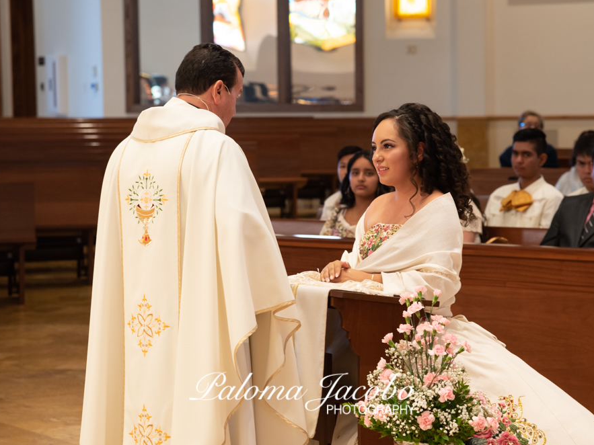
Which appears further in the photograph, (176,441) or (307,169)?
(307,169)

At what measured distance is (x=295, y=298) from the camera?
241 cm

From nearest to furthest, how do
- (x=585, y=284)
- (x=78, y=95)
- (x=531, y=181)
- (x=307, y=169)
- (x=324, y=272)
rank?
(x=324, y=272) < (x=585, y=284) < (x=531, y=181) < (x=307, y=169) < (x=78, y=95)

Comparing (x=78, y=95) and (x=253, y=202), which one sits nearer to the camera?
(x=253, y=202)

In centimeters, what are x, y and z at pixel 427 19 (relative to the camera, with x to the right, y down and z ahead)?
(203, -315, 1102)

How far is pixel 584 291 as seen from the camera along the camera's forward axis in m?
3.03

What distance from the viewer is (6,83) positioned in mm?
12318

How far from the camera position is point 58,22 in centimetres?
1212

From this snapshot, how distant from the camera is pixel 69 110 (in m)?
12.1

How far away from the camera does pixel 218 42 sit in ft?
36.5

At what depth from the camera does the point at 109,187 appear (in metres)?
2.34

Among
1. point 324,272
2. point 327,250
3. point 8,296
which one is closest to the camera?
point 324,272

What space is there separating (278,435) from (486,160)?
9218 mm

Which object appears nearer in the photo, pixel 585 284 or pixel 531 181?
pixel 585 284

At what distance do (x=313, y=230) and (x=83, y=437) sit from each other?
8.48 feet

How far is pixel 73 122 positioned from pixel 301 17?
197 inches

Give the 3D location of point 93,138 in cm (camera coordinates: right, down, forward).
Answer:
(-200, -83, 702)

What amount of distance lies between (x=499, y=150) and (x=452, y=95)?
3.67 feet

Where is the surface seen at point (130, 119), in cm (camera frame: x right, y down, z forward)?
(-182, -112, 777)

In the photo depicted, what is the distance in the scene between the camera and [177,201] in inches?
86.0

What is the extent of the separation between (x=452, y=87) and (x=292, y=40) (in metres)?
2.61

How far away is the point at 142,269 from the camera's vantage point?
7.34 feet

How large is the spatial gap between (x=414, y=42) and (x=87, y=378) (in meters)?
9.68
